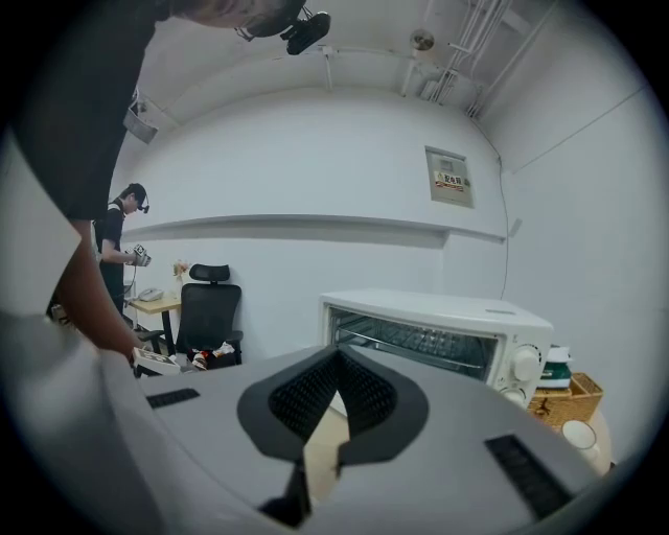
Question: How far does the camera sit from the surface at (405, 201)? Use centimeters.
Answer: Close to 108.8 cm.

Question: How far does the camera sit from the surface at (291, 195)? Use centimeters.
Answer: Close to 111.8 cm.

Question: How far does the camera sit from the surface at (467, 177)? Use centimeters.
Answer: Close to 109.8 cm.

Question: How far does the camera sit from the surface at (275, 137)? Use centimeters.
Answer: Close to 114.1 cm.

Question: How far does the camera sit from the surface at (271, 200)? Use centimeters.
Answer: Close to 112.3 cm.

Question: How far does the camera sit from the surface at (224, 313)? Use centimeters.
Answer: Close to 116.4 cm.

